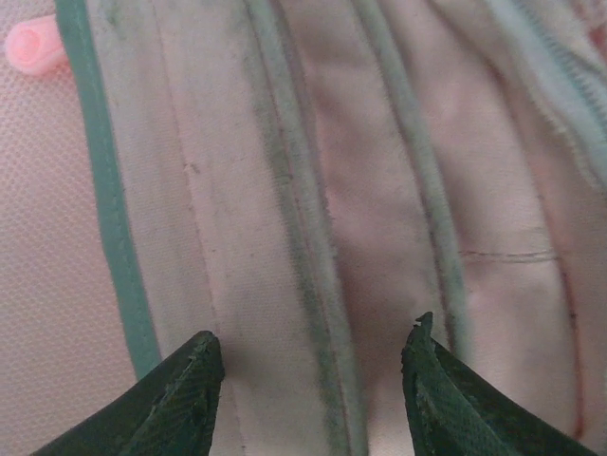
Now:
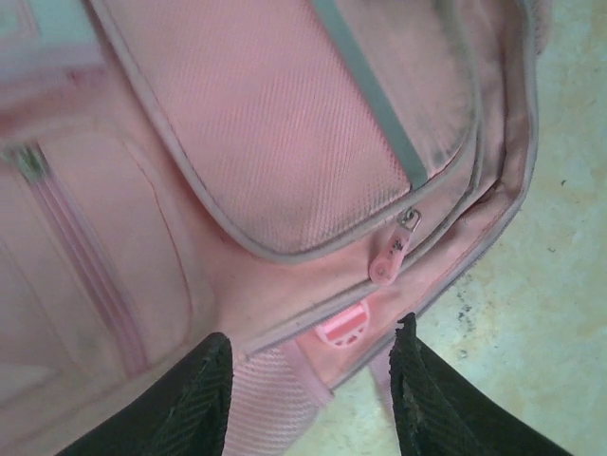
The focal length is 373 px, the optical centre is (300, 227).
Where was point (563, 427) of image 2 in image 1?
out of view
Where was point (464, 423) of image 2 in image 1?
on the gripper
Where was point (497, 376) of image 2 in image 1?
out of view
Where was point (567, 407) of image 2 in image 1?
out of view
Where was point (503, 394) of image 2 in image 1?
out of view
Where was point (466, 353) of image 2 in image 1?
out of view
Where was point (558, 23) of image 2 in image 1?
out of view
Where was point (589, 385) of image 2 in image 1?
out of view
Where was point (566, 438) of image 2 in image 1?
out of view
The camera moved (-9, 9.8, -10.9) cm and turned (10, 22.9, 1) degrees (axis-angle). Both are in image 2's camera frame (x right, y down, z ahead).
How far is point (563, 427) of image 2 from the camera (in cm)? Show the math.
Same point in image 1: out of view, so can't triangulate
Depth by eye: about 24.6 cm
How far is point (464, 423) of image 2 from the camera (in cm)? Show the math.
Same point in image 1: it moves with the camera, so can't triangulate
Depth by eye: about 5.7 cm
